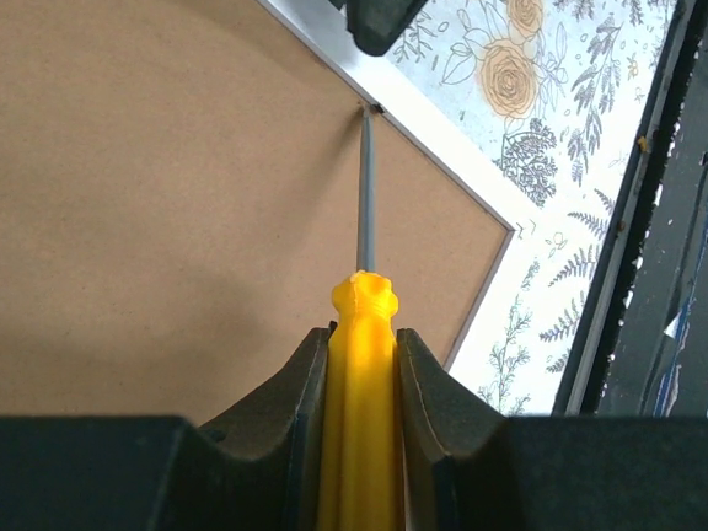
1. How far is it from the surface at [36, 285] over to the surface at [600, 161] in centimeters? Answer in JSON.
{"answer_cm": 29.4}
2. How far is it from the surface at [401, 62] over to the surface at [622, 360] in centimeters? Answer in JSON.
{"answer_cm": 22.9}
3. How far is it from the surface at [242, 408] over to the surface at [687, 199] in centimeters? Answer in JSON.
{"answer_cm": 37.4}
4. Which one is deeper in the image, the surface at [36, 285] or the surface at [600, 161]? Answer in JSON.
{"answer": "surface at [600, 161]"}
